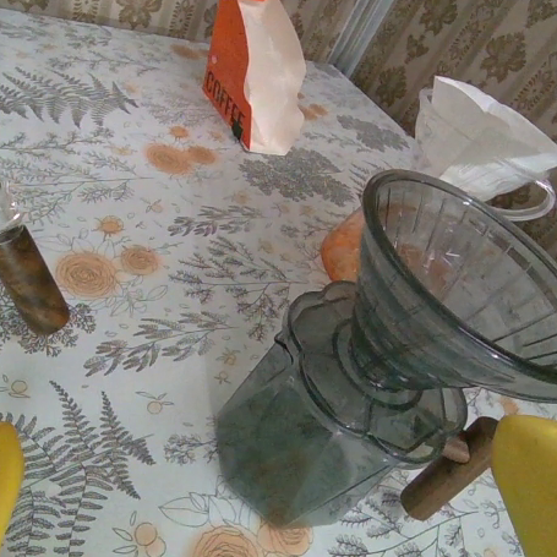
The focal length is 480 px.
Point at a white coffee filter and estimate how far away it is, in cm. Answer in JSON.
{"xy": [482, 137], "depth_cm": 29.2}
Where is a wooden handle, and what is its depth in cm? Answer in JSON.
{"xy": [25, 279], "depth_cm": 22.0}
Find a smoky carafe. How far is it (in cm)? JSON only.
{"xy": [329, 426], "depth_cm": 19.6}
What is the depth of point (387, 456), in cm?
19.6
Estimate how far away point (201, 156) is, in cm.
48.0
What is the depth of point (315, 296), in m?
0.24
